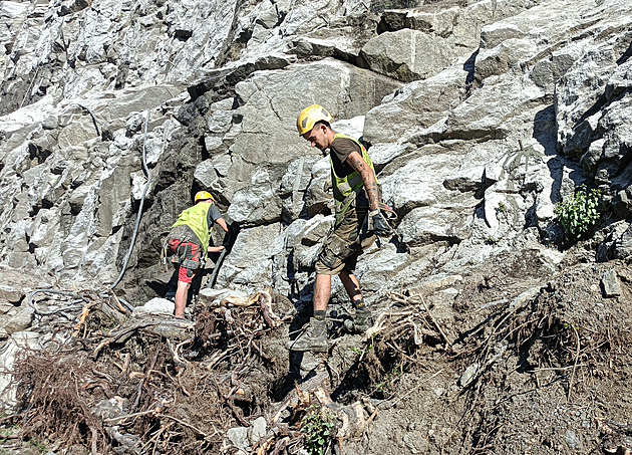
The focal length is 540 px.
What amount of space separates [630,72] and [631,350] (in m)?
3.25

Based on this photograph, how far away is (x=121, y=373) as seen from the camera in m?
7.17

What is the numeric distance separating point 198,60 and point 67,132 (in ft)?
14.5

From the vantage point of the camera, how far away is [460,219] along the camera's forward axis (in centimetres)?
645

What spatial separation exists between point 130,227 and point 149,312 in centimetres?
382

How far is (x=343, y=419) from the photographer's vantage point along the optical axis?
14.7 ft

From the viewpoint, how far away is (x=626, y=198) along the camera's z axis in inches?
192

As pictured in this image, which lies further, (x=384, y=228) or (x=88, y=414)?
(x=88, y=414)

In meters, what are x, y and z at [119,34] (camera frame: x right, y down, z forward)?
(-7.56, -7.43, 20.80)

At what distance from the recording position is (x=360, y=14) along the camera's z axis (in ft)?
35.1

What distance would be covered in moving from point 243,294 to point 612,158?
4809 mm

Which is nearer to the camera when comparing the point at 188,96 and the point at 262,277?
the point at 262,277

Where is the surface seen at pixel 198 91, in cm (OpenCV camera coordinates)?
(-252, -289, 1151)

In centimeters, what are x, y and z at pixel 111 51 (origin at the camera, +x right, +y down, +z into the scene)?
(-766, -659, 2023)

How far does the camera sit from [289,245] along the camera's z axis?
764 cm

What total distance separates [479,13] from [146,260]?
24.7ft

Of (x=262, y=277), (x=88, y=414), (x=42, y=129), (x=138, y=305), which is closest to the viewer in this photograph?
(x=88, y=414)

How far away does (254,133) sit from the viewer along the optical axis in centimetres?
940

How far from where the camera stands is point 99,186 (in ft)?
41.0

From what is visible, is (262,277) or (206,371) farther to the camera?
(262,277)

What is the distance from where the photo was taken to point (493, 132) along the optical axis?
7090 millimetres

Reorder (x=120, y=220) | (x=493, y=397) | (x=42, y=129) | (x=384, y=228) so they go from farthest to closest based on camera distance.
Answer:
(x=42, y=129) → (x=120, y=220) → (x=384, y=228) → (x=493, y=397)

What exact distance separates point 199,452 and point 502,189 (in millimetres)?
4419
